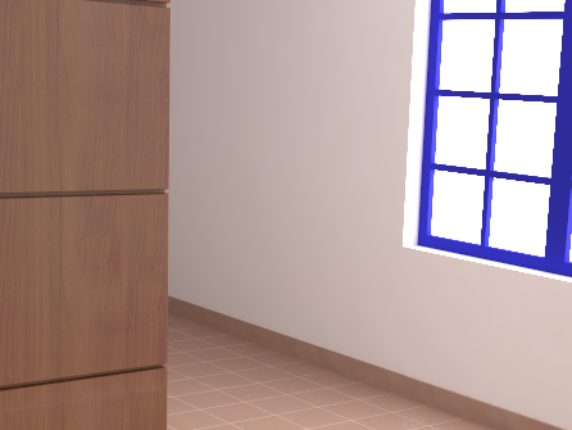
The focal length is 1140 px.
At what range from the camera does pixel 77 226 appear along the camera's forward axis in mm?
2465

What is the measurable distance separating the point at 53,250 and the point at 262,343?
3.93 m

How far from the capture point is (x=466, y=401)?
16.4ft

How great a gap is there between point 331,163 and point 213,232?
1189mm

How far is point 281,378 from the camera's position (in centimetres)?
562

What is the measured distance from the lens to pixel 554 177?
4.68m

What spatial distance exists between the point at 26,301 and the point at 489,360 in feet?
9.49

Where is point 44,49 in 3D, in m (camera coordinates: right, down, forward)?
(-0.48, -0.33, 2.38)

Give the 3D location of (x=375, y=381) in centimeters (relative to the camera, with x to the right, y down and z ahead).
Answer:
(43, 82, 552)

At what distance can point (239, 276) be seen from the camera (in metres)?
6.48

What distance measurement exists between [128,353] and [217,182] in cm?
408

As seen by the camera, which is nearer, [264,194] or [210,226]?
[264,194]

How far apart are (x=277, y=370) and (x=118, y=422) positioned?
127 inches

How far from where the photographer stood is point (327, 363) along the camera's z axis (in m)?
5.83

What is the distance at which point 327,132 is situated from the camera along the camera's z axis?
5.76 meters

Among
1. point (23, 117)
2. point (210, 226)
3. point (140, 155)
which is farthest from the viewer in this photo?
point (210, 226)

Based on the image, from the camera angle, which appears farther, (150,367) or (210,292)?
(210,292)

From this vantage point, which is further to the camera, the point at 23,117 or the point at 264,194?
the point at 264,194

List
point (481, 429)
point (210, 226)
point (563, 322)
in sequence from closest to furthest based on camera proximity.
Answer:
point (563, 322) → point (481, 429) → point (210, 226)

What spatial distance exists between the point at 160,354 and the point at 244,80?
388 cm

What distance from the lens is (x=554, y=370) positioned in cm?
458

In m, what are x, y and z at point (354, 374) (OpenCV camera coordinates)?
(0.34, 0.79, 5.65)

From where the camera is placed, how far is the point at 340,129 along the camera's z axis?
224 inches
